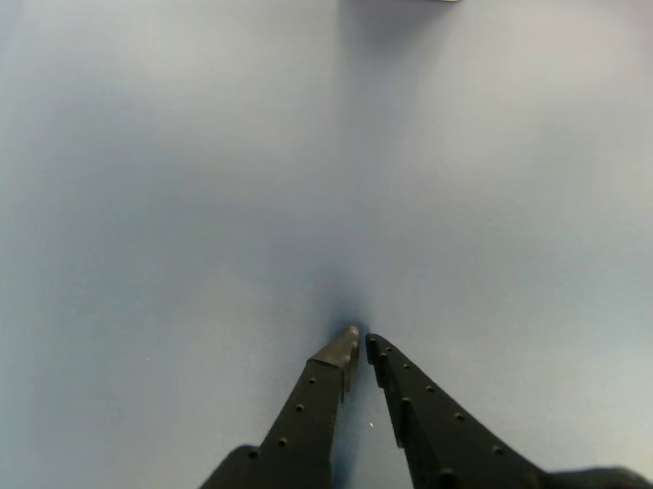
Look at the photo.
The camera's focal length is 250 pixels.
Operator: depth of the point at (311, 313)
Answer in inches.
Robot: approx. 5.1 inches
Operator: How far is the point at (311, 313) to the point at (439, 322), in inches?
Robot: approx. 2.6 inches
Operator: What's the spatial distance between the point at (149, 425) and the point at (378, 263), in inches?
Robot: approx. 5.7 inches
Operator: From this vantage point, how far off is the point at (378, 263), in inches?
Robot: approx. 5.1 inches
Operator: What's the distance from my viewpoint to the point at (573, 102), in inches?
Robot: approx. 5.2 inches
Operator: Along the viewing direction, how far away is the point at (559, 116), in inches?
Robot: approx. 5.2 inches
